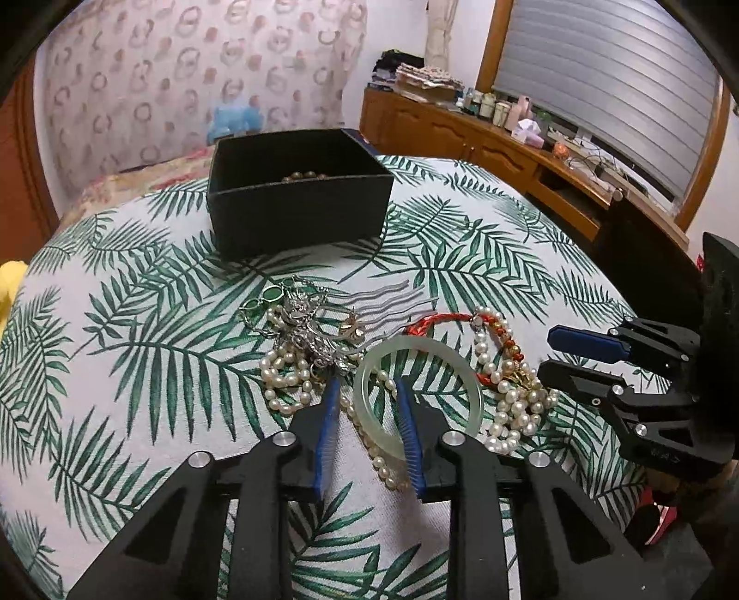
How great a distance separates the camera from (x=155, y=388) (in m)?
0.12

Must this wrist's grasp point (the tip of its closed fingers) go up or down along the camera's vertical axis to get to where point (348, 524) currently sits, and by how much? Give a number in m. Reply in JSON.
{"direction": "down", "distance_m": 0.058}

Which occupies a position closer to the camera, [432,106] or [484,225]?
[484,225]

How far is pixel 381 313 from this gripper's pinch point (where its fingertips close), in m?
0.06

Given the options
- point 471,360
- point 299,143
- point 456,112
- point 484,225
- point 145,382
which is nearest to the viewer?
point 145,382

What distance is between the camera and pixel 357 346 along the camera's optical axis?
160 mm

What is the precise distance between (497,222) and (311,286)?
0.23m

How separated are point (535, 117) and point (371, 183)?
5.212ft

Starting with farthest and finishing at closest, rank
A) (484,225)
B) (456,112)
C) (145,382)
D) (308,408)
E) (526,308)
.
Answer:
1. (456,112)
2. (484,225)
3. (526,308)
4. (145,382)
5. (308,408)

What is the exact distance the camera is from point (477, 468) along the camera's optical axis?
0.211 feet

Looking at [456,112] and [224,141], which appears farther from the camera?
[456,112]

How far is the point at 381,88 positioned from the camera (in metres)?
1.60

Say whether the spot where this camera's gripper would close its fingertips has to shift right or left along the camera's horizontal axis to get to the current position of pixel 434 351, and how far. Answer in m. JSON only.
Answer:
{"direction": "right", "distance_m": 0.038}

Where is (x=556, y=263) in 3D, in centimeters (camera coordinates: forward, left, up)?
(25.9, -20.4, 5.6)

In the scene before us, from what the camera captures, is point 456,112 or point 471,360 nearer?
point 471,360

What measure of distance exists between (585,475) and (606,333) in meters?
0.15

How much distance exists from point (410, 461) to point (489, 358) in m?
0.10

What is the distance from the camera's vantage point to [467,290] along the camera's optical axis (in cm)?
20.4

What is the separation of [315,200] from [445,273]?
110 mm

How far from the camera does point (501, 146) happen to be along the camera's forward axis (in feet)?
3.45

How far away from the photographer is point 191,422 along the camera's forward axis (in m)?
0.12

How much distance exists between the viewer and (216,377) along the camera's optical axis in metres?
0.13

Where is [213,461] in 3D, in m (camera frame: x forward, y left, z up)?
(0.064, 0.044, -0.042)

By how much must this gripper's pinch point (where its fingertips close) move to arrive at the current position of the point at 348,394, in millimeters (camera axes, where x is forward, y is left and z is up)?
(9, 10, -6)

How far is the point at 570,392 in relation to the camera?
120 millimetres

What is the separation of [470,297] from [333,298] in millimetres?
99

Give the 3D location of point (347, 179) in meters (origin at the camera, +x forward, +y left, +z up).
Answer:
(0.172, 0.015, 0.089)
